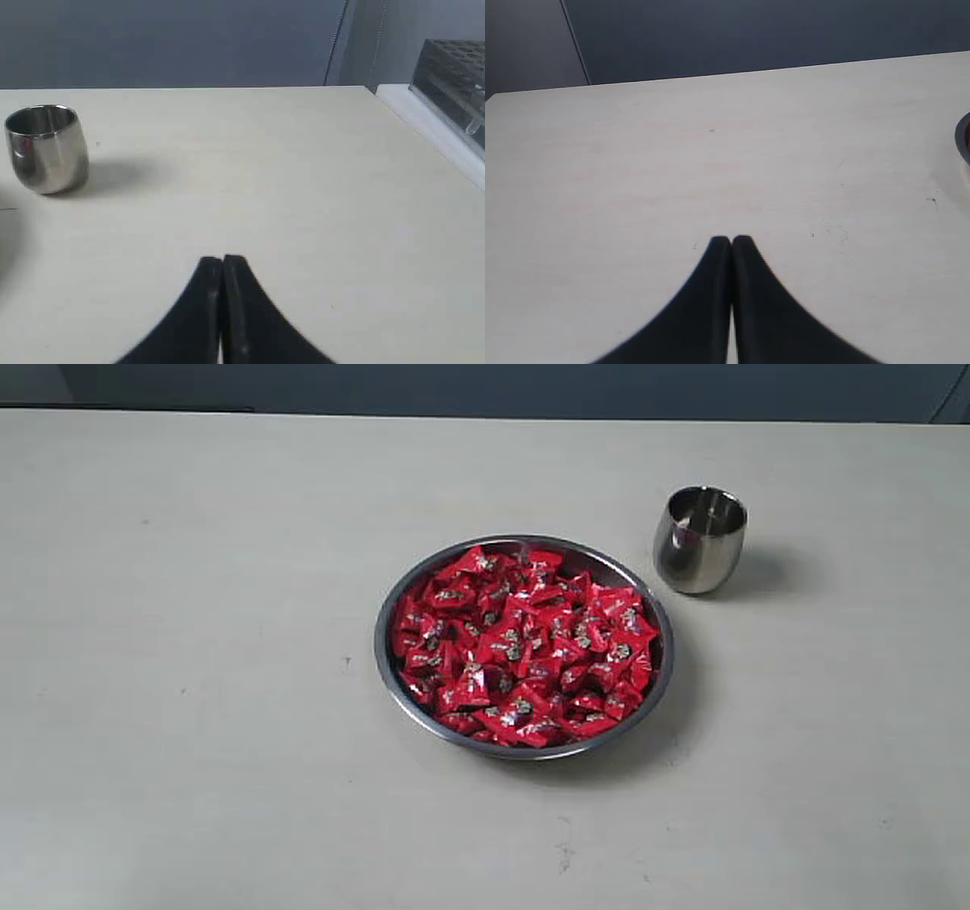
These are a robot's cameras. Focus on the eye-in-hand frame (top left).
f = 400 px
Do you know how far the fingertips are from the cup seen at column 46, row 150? 0.318 m
